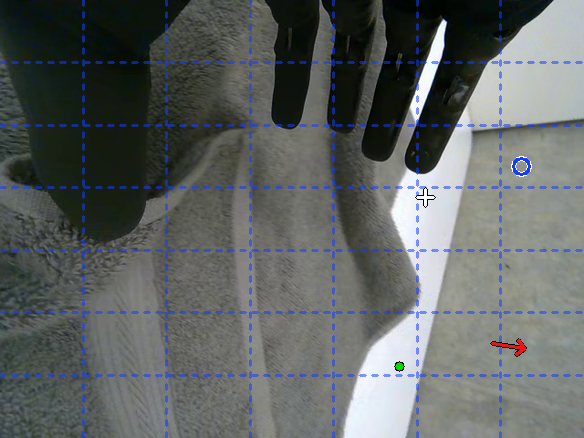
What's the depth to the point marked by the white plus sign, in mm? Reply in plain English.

It's 579 mm away.

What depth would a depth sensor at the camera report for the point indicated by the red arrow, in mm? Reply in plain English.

The point indicated by the red arrow sits about 524 mm away.

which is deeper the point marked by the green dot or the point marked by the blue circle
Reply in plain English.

Farther: the point marked by the blue circle

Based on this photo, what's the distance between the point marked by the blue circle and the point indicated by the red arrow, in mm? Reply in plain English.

Around 382 mm.

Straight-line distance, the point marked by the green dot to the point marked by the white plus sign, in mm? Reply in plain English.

Somewhere around 261 mm.

